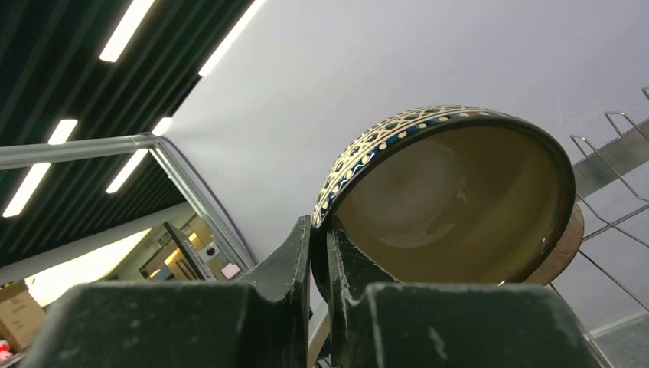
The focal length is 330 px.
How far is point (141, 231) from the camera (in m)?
4.32
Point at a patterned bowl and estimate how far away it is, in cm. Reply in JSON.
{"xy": [447, 193], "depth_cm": 17.3}
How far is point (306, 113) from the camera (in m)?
0.76
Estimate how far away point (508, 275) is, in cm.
16.3
